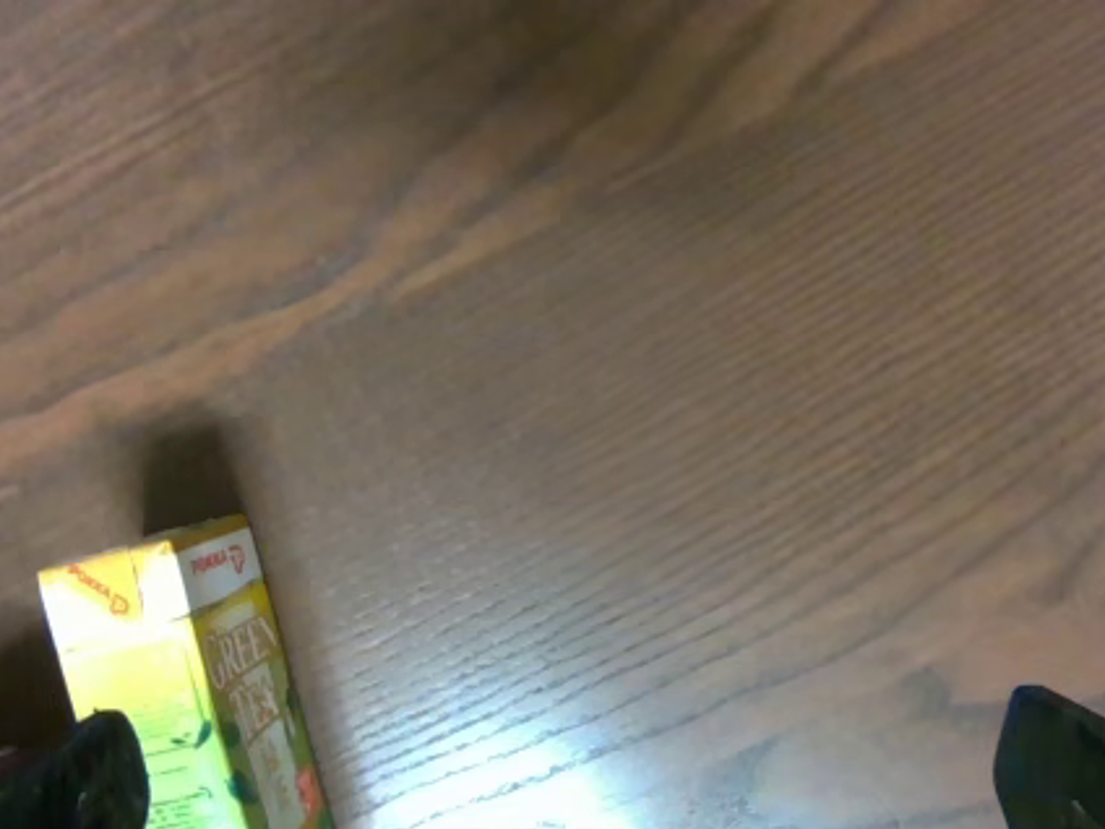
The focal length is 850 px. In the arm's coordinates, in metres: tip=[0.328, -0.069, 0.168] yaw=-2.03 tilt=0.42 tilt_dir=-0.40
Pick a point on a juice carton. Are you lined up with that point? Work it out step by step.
Juice carton: pixel (157, 608)
Spot straight below the gripper: (569, 569)
Gap right in the picture ≈ -0.108 m
Gap up in the picture ≈ -0.005 m
Picture right, in the arm's axes = (cos(yaw), sin(yaw)) = (cos(-2.03), sin(-2.03)) = (-0.443, -0.896)
Picture up, in the arm's axes = (-sin(yaw), cos(yaw)) = (0.896, -0.443)
Move = gap right · picture right + gap up · picture up = -0.108 · (-0.443, -0.896) + (-0.005) · (0.896, -0.443) = (0.043, 0.099) m
Target = tip + move = (0.328, -0.069) + (0.043, 0.099) = (0.371, 0.030) m
Distance to move = √(0.043² + 0.099²) = 0.108 m
Lined up (within 0.02 m)? 0.108 ≥ 0.02, so no
